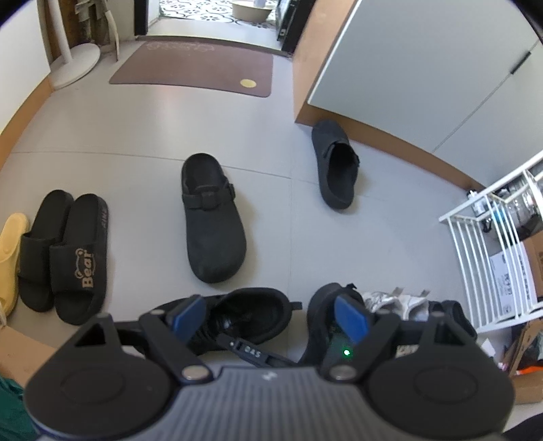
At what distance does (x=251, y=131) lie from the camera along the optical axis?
2.096ft

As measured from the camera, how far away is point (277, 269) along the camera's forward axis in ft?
1.679

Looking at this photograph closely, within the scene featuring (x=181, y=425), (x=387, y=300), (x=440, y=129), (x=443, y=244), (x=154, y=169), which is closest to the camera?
(x=181, y=425)

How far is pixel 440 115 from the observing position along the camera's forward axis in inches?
21.74

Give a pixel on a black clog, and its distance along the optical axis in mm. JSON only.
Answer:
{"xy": [212, 217], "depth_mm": 436}

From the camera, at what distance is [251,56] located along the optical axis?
80.9cm

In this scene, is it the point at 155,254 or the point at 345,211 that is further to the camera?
the point at 345,211

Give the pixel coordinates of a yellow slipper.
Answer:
(10,257)

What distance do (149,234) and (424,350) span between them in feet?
1.649

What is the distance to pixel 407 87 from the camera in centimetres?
49.8

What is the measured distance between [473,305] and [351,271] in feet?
1.817

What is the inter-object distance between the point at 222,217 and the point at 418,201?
25.59 inches

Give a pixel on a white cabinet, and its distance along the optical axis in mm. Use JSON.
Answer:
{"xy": [424, 68], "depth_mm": 428}

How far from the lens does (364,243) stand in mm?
595

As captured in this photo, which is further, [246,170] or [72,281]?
[246,170]

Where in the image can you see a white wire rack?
(491, 244)

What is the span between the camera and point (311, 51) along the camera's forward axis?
23.77 inches

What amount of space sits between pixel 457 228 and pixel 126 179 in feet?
3.472

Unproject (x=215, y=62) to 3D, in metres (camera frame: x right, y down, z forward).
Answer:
(-0.200, -0.649, 0.737)

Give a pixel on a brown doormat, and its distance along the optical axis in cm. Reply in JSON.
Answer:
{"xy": [193, 68], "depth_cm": 70.0}

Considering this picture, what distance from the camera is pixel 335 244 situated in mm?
571

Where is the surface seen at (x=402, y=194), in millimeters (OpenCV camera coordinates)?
(422, -143, 709)
